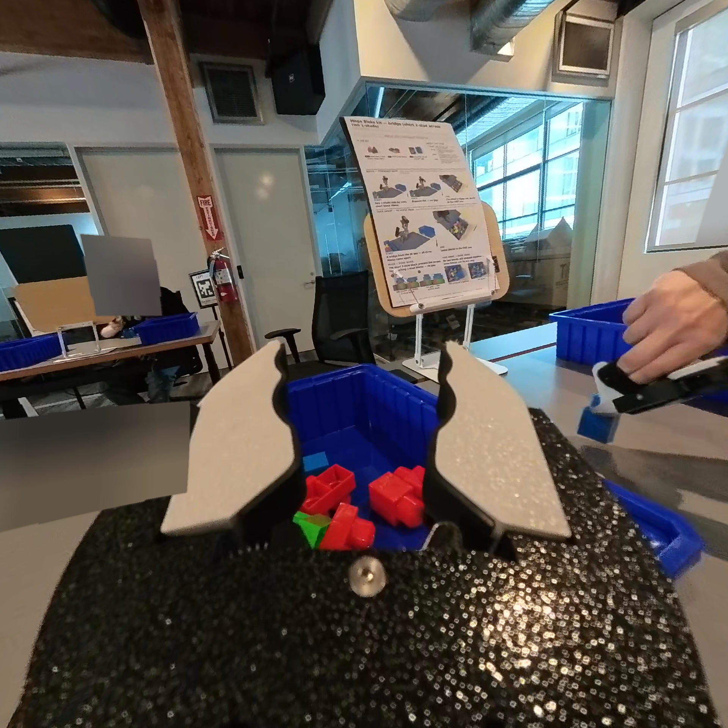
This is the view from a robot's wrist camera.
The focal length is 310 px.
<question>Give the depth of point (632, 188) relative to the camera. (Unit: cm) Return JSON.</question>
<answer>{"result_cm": 356.1}</answer>
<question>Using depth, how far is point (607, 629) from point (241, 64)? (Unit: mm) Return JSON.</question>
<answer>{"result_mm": 4525}</answer>
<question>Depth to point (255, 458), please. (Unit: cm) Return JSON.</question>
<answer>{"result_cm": 7.4}</answer>
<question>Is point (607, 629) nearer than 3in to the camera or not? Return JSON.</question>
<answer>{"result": true}</answer>
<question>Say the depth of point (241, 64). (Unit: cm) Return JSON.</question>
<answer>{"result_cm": 310.1}</answer>
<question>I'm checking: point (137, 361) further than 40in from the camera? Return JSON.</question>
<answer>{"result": true}</answer>
